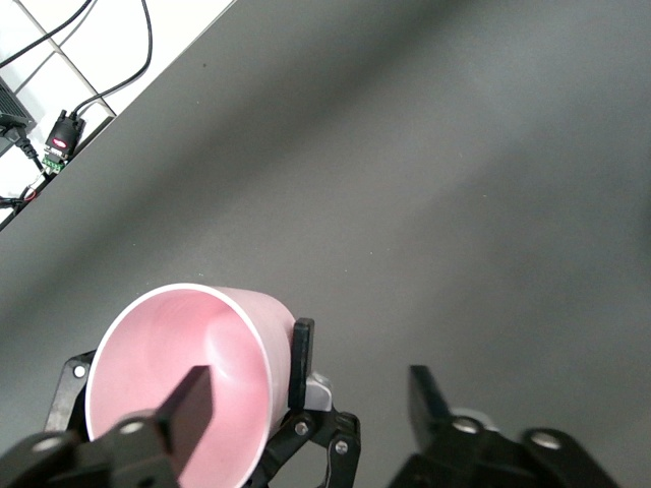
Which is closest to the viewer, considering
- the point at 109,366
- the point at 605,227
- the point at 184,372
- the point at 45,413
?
the point at 109,366

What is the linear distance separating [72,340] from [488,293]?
2.042ft

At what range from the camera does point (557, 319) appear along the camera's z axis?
52.6cm

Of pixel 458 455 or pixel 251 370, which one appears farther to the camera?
pixel 251 370

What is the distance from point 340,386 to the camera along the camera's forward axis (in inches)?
22.41

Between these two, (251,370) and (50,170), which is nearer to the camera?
(251,370)

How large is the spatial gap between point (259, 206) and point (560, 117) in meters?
0.406

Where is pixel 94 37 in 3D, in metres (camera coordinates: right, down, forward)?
(-0.324, -0.289, 0.539)

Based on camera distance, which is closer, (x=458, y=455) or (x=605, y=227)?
(x=458, y=455)

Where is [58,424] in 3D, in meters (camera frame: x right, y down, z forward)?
(-0.117, 0.077, 0.168)

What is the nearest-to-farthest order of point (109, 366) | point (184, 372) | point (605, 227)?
1. point (109, 366)
2. point (184, 372)
3. point (605, 227)

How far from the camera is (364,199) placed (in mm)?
530

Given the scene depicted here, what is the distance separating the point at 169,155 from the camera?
550 mm

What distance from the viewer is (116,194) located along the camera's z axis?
1.854 feet

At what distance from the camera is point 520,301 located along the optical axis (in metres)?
0.527

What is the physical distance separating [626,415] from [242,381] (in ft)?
1.896

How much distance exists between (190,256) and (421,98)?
1.261 ft

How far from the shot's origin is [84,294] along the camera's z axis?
591 mm

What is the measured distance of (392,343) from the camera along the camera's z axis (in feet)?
1.815

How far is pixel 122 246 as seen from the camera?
22.64 inches

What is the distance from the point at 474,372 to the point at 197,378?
1.620ft

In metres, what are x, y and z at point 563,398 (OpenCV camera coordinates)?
(0.324, 0.211, 0.539)

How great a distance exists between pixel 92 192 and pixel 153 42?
0.752ft
